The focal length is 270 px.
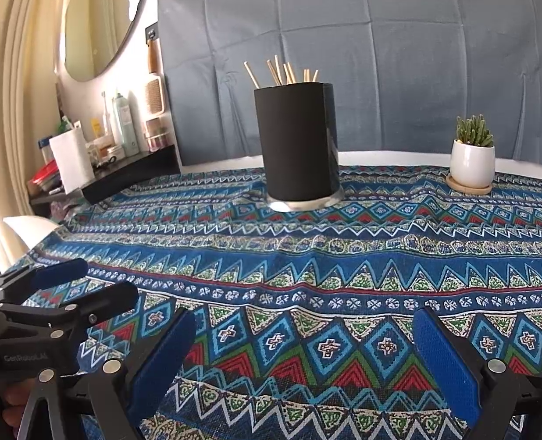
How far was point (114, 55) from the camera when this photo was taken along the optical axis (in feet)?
2.330

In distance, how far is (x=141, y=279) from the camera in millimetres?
264

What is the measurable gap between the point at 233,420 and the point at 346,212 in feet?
0.901

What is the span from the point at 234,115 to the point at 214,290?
1.838 feet

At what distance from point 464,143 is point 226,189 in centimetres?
42.0

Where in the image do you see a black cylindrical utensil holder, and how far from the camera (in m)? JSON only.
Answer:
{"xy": [298, 142], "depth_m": 0.326}

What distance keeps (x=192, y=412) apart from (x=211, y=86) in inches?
28.55

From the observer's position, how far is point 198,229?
355 mm

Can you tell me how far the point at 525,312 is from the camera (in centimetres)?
12.7

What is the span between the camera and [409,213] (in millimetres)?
298

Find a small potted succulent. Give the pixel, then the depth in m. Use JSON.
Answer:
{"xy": [473, 157], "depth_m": 0.310}

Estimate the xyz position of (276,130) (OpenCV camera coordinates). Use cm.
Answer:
(0.5, -11.3, 32.8)

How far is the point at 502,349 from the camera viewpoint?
4.38 inches

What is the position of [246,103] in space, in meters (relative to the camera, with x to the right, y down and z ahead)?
(-0.069, -0.299, 0.648)

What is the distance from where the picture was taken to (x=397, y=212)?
0.312 metres

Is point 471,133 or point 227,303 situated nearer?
point 227,303

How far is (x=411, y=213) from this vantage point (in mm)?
296

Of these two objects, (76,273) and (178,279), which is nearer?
(76,273)

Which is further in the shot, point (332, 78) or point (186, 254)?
point (332, 78)
